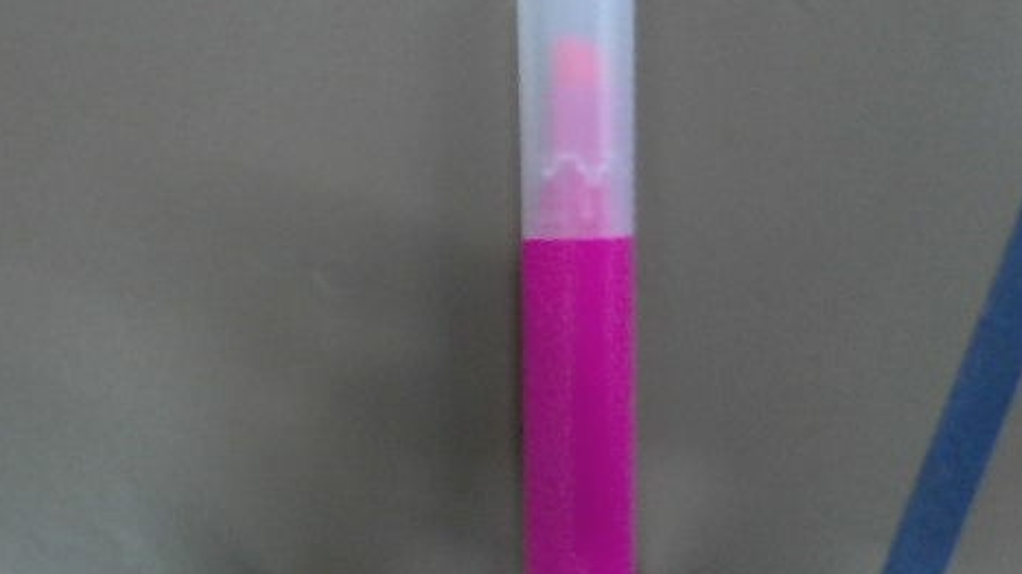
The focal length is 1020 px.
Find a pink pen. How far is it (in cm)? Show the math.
Position in the image: (572, 3)
Edges: (524, 408), (633, 408)
Span in pixels = 633 - 524 = 109 px
Real span ~ 1.5 cm
Depth = focal length * real span / span in pixels = 1020 * 1.5 / 109 = 14.0 cm
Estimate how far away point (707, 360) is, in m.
0.151
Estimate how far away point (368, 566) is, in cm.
15.0
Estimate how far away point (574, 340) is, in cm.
13.8
